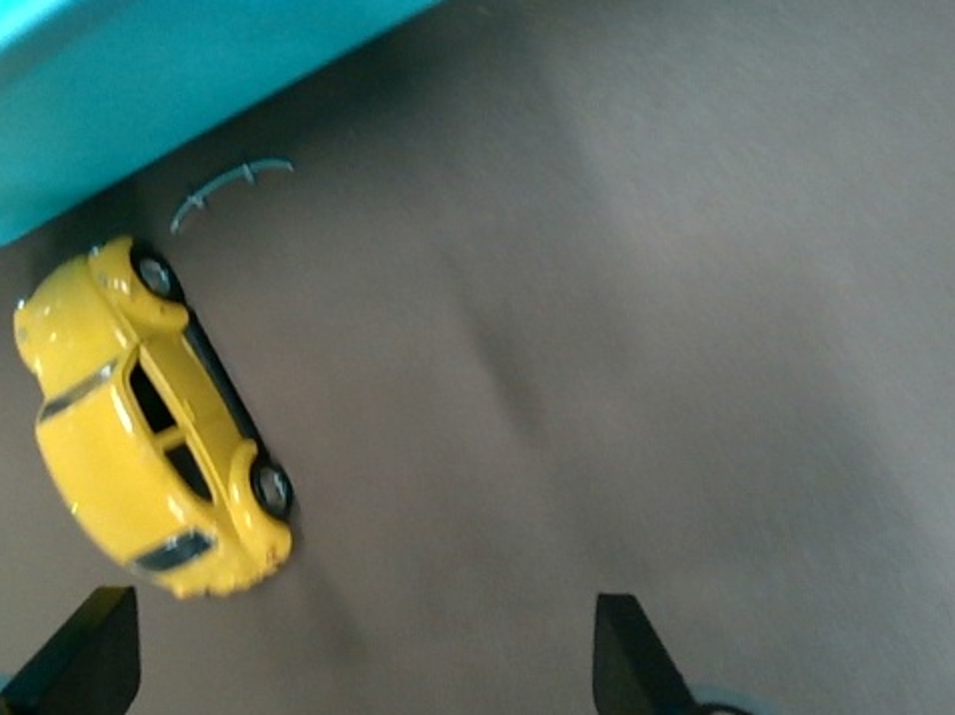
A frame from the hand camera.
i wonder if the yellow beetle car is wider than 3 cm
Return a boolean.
true
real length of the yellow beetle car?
Taking its longest dimension, the yellow beetle car measures about 10.4 cm.
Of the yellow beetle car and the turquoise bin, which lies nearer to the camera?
Of the yellow beetle car and the turquoise bin, nearest the camera position is the turquoise bin.
